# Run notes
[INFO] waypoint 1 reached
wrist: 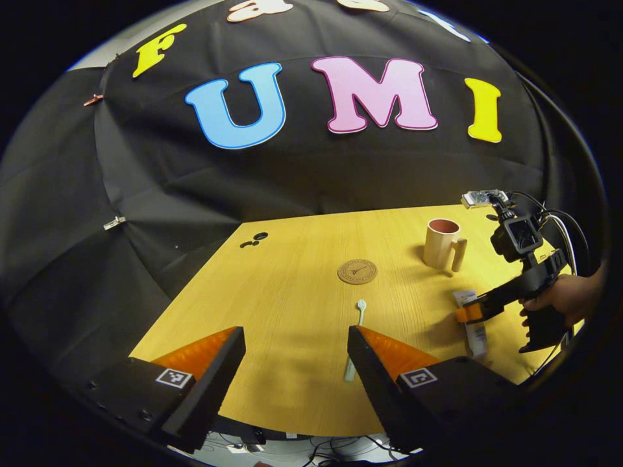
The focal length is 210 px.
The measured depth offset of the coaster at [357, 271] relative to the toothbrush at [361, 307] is 0.104 meters.
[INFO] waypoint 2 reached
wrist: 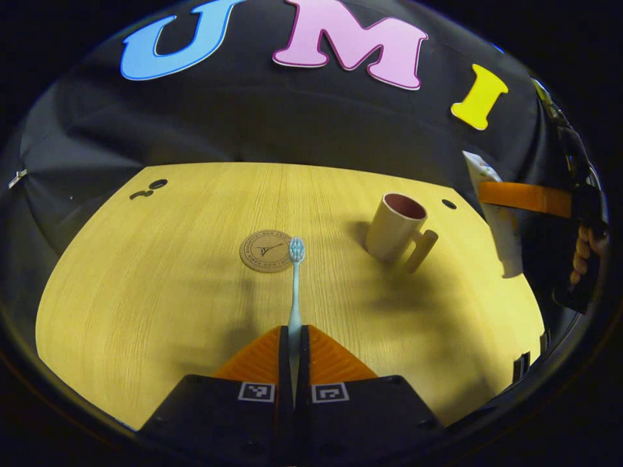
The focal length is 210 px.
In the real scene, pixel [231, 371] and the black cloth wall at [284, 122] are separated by 0.521 meters, point to point.
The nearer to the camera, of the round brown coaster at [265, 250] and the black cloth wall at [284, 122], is the round brown coaster.
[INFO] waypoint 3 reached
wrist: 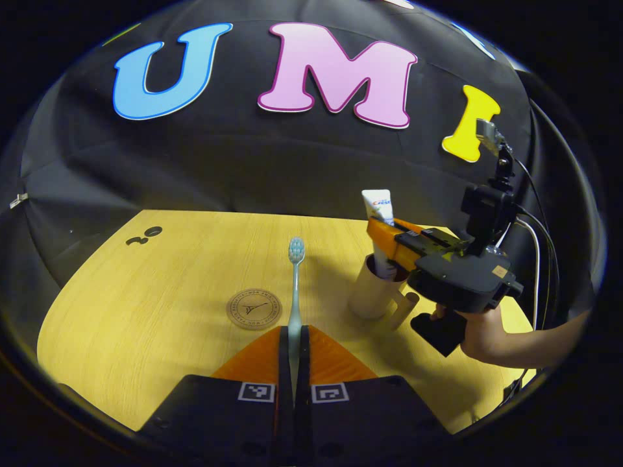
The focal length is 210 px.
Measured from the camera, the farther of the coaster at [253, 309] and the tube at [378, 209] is the coaster.
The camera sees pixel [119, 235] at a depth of 0.387 meters.
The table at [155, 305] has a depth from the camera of 0.261 meters.
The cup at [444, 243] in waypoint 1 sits 0.379 meters from the camera.
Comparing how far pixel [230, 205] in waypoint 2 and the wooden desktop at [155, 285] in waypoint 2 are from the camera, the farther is pixel [230, 205] in waypoint 2.
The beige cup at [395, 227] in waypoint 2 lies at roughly 0.282 meters from the camera.
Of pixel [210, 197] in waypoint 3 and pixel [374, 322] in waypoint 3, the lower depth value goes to pixel [374, 322] in waypoint 3.
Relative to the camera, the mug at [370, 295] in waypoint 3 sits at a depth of 0.286 meters.
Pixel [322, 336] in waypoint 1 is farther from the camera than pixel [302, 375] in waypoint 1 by 0.070 meters.
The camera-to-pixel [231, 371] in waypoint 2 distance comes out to 0.074 meters.
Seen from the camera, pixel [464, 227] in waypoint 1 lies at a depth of 0.553 meters.
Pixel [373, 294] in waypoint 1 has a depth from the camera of 0.392 meters.
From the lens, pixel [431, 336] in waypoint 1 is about 0.267 meters away.
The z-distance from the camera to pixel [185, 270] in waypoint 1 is 0.734 meters.
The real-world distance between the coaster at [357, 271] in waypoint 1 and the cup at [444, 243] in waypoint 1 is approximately 0.211 meters.
